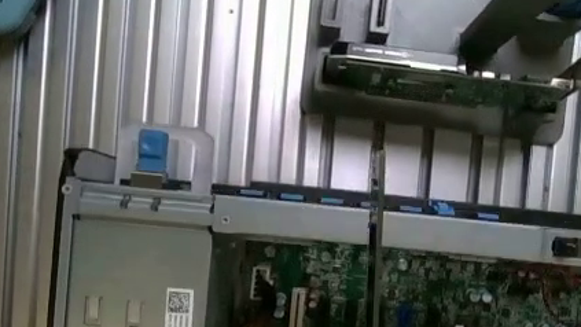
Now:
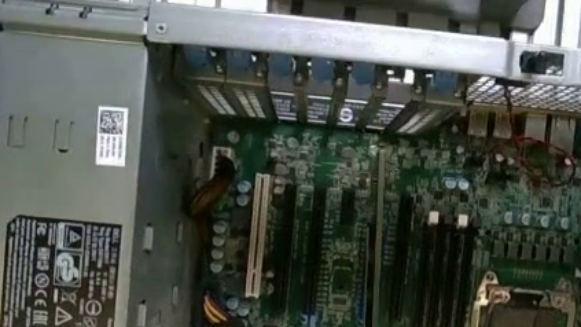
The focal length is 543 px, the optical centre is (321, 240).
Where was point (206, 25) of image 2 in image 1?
[264, 216]
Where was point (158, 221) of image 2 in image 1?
out of view
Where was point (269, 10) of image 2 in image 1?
[303, 127]
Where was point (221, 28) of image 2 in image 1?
[276, 218]
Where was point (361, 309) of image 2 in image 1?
out of view
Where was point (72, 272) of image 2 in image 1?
out of view
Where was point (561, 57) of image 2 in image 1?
out of view
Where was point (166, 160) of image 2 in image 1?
[219, 309]
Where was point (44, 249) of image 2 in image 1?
out of view
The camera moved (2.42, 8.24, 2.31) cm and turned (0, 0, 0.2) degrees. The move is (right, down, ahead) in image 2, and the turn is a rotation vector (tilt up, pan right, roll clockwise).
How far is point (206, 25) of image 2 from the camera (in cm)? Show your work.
Same point in image 1: (264, 216)
Lens distortion: small
With the camera's turn undone = (264, 216) rotated by (0, 0, -0.2) degrees = (264, 216)
Shift in y = 216 - 25 = 191 px
Pixels from centre = 216 - 240 = -24 px
Depth = (focal length * move down - pixels from centre * move ahead) / shift = (543 * 8.24 - (-24) * 2.31) / 191 = (4474.32 - (-55.44)) / 191 = 4529.76 / 191 = 23.7 cm
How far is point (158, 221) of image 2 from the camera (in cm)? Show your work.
Same point in image 1: out of view, so can't triangulate
Depth by eye ≈ 28.3 cm
